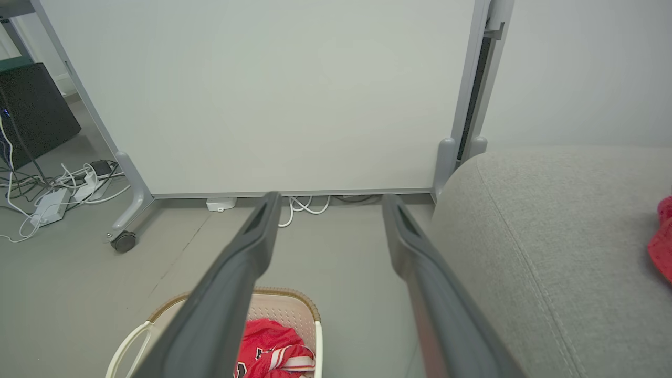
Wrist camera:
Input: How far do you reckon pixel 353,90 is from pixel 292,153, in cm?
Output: 24.5 cm.
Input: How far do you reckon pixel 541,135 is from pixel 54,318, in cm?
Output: 132.6 cm.
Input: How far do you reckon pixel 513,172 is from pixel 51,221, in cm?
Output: 141.7 cm.
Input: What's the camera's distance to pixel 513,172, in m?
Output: 0.350 m.
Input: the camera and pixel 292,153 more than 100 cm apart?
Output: No.
